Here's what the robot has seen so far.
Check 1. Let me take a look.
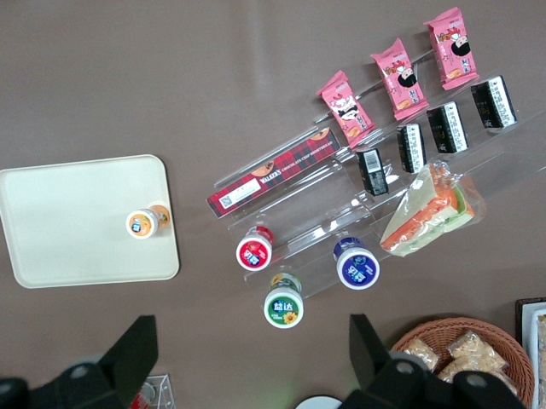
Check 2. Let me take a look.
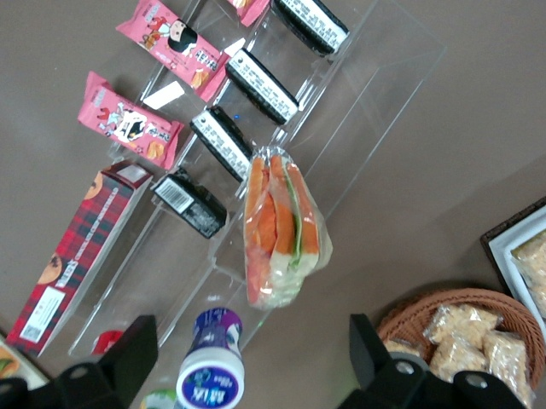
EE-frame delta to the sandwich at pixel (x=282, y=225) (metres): right by 0.014, up by 0.030 and forward by 0.077
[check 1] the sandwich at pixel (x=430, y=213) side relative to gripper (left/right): right
